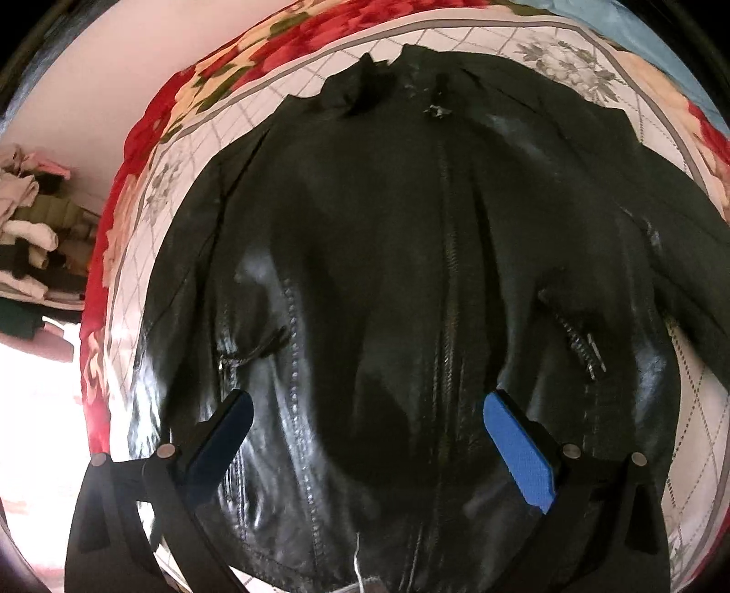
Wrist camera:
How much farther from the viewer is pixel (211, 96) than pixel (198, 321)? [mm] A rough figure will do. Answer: 157
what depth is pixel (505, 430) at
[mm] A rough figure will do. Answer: 88
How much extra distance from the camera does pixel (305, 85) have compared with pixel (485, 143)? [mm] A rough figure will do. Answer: 105
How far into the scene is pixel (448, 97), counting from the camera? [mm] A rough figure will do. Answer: 179
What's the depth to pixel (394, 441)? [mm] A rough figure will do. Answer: 145
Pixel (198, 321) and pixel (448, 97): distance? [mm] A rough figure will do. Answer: 304
